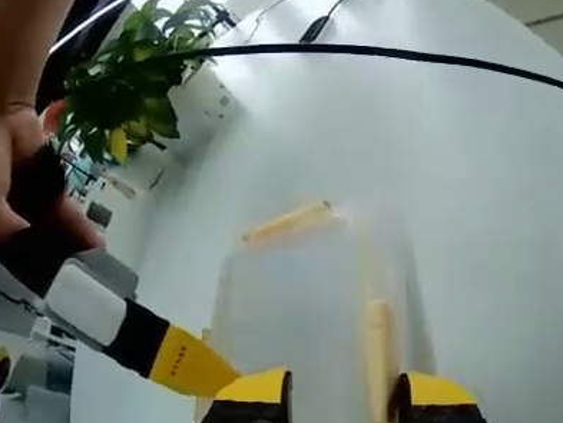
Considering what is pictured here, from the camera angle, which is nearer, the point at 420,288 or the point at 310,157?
the point at 420,288

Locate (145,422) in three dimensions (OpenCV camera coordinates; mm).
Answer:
(-208, 276, 314)

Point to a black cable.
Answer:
[437,59]

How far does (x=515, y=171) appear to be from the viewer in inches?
6.40

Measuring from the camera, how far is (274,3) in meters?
1.255

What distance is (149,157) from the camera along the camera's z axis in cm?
69.1

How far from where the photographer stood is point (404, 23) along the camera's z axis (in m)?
0.363

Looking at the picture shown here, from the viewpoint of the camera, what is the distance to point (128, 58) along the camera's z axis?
436 mm

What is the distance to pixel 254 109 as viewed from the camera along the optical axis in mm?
514

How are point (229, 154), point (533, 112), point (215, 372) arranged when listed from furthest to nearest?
point (229, 154) > point (533, 112) > point (215, 372)

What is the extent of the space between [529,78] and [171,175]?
0.668 meters

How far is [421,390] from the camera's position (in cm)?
7.8

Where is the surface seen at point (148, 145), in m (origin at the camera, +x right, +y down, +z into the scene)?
(-0.328, -0.160, 0.674)

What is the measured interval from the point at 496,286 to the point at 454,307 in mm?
29

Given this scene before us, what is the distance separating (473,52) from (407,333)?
0.954ft

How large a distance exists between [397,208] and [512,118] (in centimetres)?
12.4

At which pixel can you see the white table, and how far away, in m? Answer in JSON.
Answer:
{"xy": [509, 210], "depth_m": 0.155}

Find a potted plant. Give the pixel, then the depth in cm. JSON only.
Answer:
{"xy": [129, 81], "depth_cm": 45.1}

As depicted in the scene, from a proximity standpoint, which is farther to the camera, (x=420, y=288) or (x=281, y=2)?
(x=281, y=2)

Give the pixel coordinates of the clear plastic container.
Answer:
(308, 353)

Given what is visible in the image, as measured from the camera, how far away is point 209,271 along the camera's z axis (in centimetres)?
35.0
